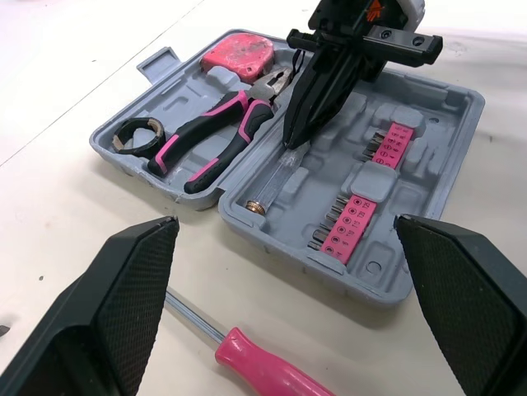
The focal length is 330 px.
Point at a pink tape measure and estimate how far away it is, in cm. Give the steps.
Pixel: (237, 56)
Endpoints: (212, 48), (271, 64)
Span in the image = √((271 − 212)² + (64 − 48)²) = 61 px
Physical span ≈ 6.3 cm
Distance from the camera = focal length × physical span ÷ span in the image = 330 × 6.3 ÷ 61 = 34.1 cm
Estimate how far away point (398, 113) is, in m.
0.246
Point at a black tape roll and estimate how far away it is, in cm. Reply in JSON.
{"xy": [136, 136], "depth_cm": 26.5}
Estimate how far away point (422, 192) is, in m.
0.205
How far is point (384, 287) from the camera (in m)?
0.168
